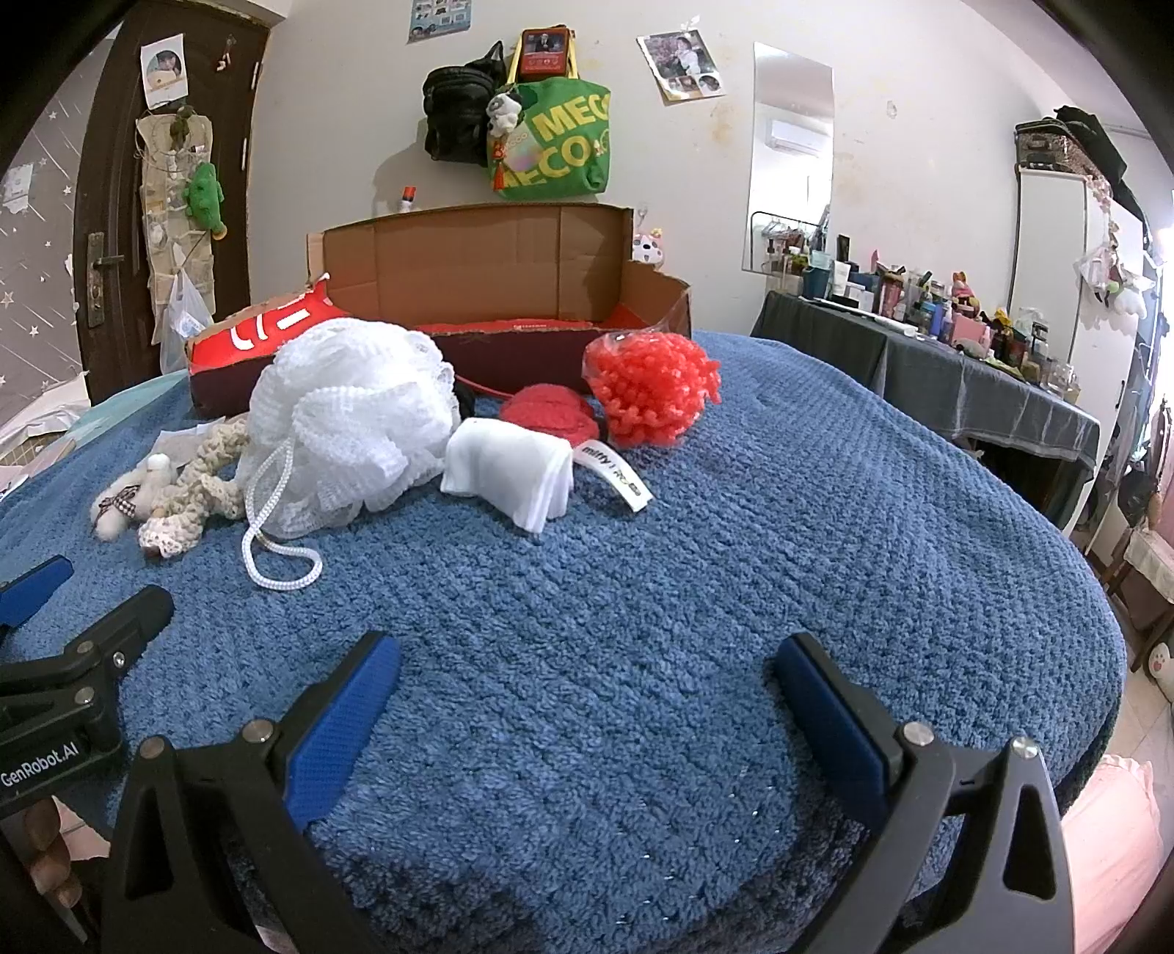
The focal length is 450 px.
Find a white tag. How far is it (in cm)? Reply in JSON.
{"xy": [593, 455], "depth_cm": 16.5}
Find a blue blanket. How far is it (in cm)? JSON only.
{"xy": [585, 766], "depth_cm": 7.9}
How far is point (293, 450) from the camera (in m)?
0.13
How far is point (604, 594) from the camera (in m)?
0.12
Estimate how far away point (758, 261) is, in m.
1.20
